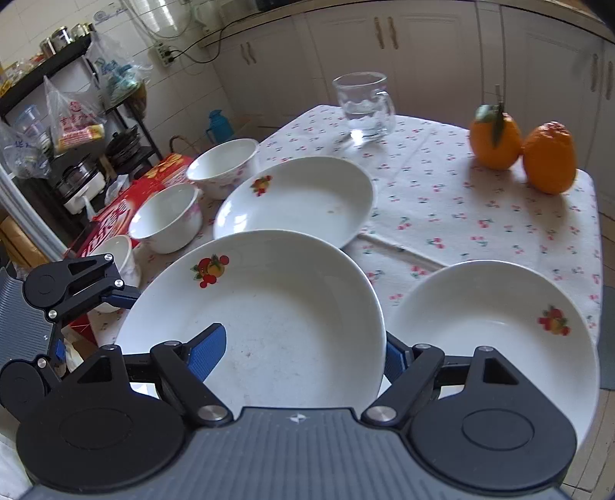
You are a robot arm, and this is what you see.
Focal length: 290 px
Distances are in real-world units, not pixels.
The segment joining the point at (434, 140) and the point at (278, 79) has a length of 1305mm.
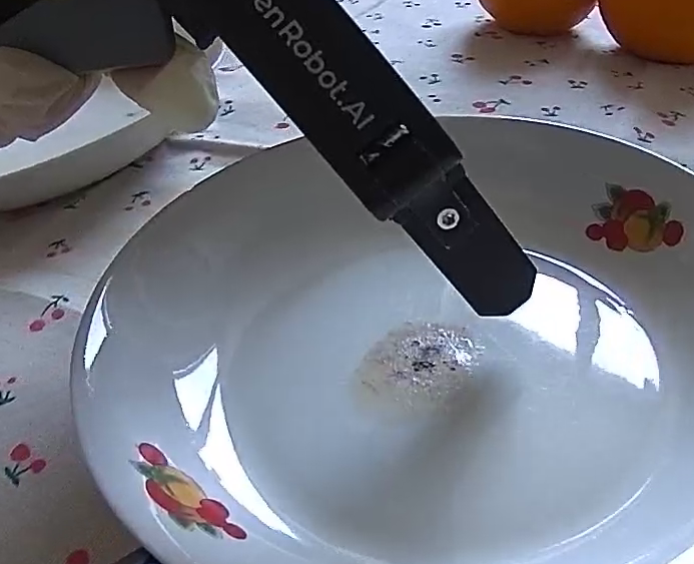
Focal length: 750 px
The segment joining the point at (120, 373) and the point at (400, 219) has a length of 67mm.
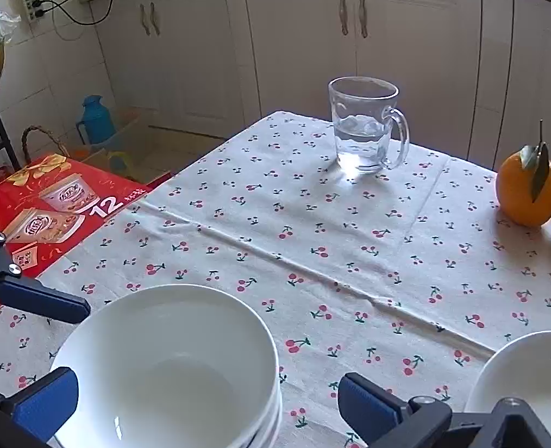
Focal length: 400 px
The segment joining the point at (166, 118) and the point at (340, 431) has a length of 1722mm.
